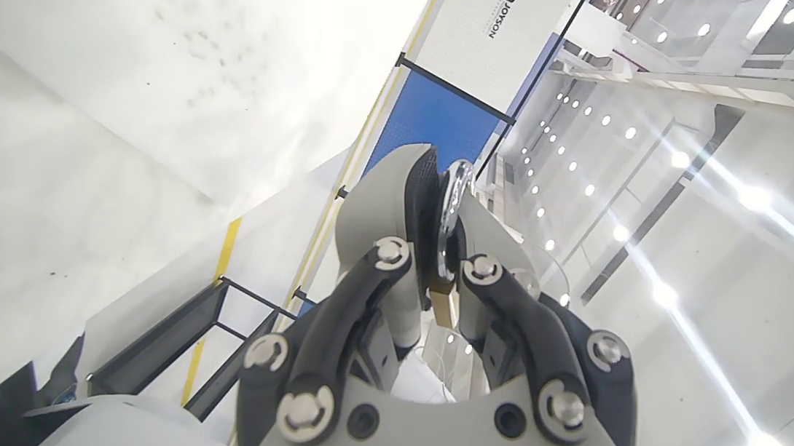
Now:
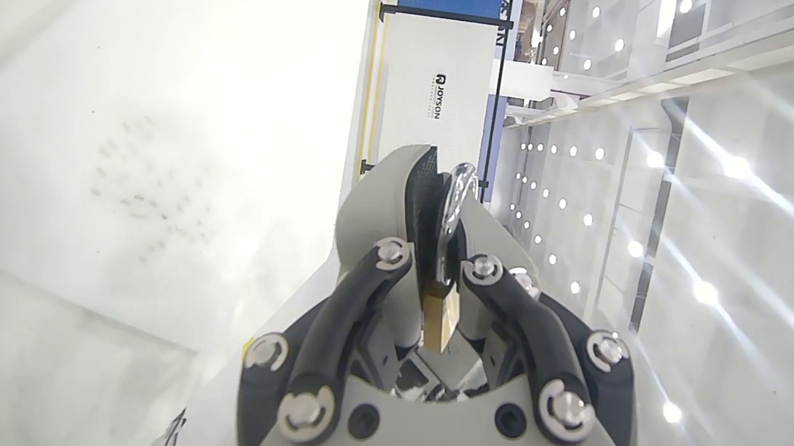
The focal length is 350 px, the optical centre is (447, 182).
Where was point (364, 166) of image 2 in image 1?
[401, 59]
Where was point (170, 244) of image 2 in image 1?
[220, 94]
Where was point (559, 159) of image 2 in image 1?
[588, 123]
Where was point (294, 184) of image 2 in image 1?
[348, 65]
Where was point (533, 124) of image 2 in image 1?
[579, 78]
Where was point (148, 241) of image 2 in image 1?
[200, 85]
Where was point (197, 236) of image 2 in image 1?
[247, 92]
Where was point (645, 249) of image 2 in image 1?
[630, 237]
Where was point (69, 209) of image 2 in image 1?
[128, 26]
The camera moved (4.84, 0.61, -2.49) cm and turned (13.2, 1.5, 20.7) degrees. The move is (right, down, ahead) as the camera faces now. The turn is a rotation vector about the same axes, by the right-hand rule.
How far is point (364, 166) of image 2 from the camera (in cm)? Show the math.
Match in image 1: (401, 59)
Lens distortion: small
With the camera's turn undone = (401, 59) rotated by (-13.2, -1.5, -20.7) degrees = (369, 167)
Parallax in x = 369 - 364 = 5 px, too small to triangulate
Depth by eye ≈ 326.2 cm
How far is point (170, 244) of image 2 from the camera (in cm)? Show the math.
Match in image 1: (220, 94)
Lens distortion: too large to triangulate
Depth by eye ≈ 27.2 cm
